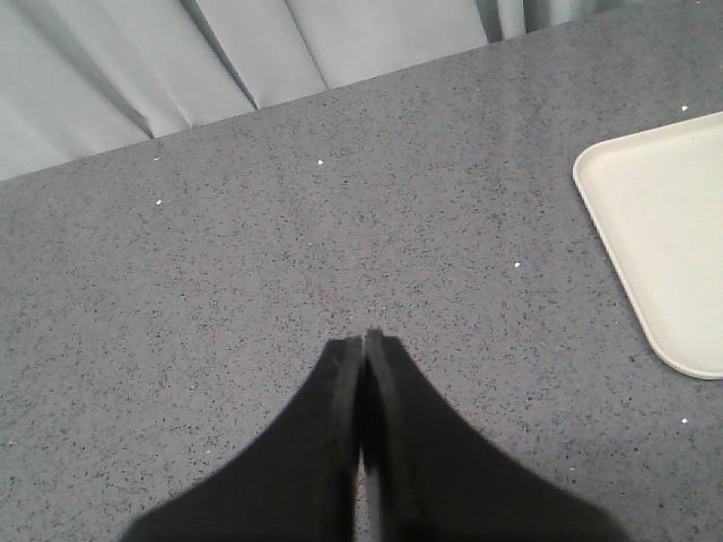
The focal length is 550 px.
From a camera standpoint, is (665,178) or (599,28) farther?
(599,28)

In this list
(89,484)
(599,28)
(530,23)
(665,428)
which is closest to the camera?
(665,428)

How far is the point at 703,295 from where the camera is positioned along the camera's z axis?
1.276 feet

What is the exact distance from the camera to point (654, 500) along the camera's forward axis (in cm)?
32.6

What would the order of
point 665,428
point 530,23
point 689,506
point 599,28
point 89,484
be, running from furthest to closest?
1. point 530,23
2. point 599,28
3. point 89,484
4. point 665,428
5. point 689,506

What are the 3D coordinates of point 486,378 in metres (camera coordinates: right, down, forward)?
(0.089, 0.095, 0.397)

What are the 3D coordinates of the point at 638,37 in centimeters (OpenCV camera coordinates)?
(27.9, -21.0, 56.5)

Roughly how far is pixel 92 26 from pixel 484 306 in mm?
485

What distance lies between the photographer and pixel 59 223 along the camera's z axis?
638 millimetres

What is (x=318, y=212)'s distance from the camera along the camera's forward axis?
539 mm

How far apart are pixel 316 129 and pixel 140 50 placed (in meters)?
0.20

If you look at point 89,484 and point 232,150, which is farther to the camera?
point 232,150

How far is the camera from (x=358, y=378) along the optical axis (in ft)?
0.35

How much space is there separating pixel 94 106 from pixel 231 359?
1.227ft

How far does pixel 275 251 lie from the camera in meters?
0.53

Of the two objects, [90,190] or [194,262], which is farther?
[90,190]

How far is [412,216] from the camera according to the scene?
50.6 centimetres

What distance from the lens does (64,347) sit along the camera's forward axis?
0.52m

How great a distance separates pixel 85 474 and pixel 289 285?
217mm

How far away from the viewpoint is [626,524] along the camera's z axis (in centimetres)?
32.2

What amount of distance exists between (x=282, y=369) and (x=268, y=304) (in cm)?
6.8

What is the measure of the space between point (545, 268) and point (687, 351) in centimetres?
11.1

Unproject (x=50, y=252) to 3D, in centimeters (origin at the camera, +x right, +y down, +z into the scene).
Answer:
(-34.2, 0.7, 61.3)
